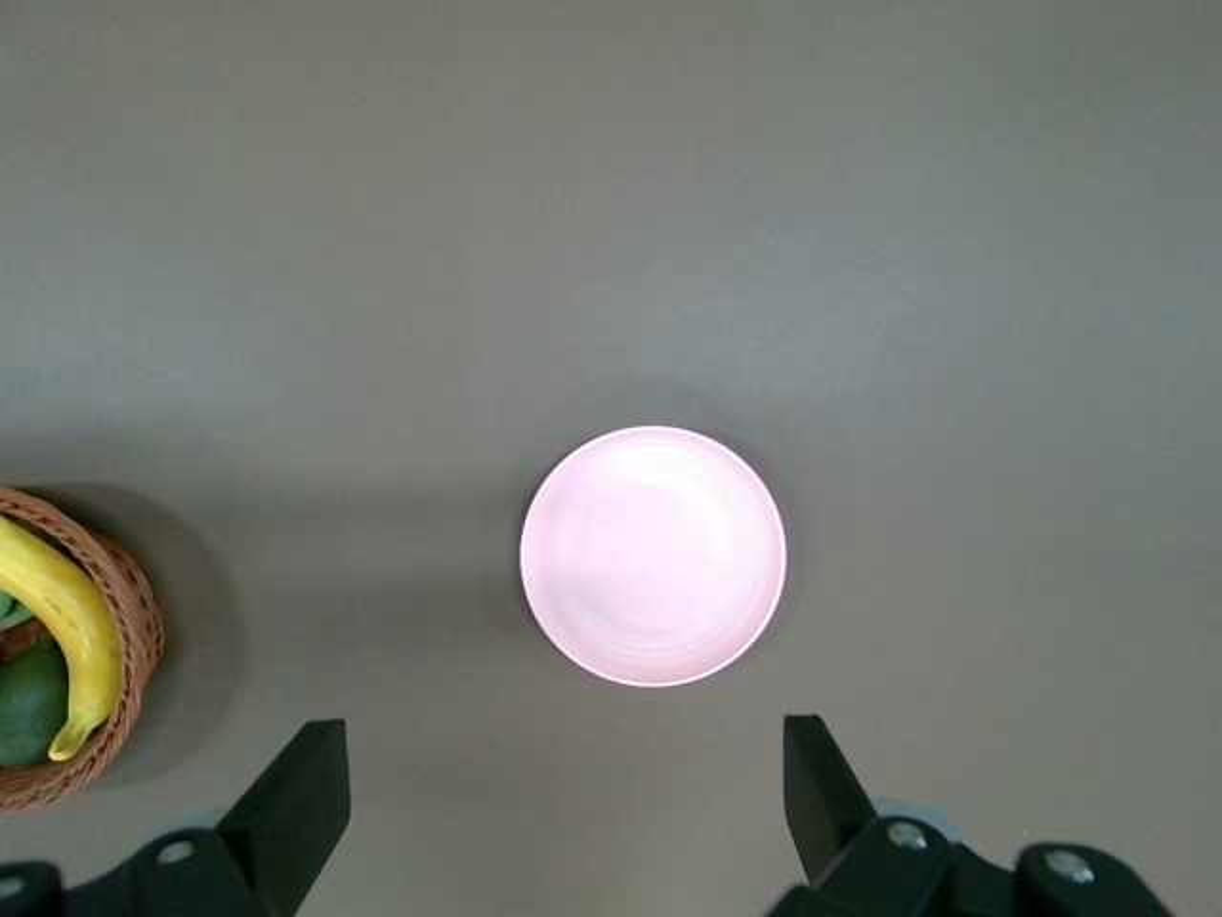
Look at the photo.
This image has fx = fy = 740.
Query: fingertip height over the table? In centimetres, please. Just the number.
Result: 40.7
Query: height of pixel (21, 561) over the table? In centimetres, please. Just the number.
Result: 7.0
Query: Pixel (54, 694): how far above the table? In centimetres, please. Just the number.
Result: 6.0
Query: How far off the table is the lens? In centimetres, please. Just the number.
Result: 56.4
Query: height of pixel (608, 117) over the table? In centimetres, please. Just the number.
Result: 0.0
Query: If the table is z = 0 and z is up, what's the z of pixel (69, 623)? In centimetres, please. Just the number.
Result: 6.2
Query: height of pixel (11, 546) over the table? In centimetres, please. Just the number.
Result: 7.2
